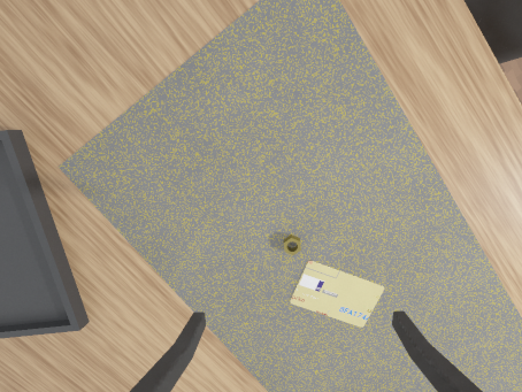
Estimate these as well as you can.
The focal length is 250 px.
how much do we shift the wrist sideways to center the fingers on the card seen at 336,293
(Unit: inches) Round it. Close to 2 in right.
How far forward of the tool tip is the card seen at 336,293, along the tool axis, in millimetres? Something like 117 mm.
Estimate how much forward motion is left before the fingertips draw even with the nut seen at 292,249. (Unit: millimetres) Looks like 113 mm.
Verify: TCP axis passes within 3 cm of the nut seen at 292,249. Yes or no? Yes
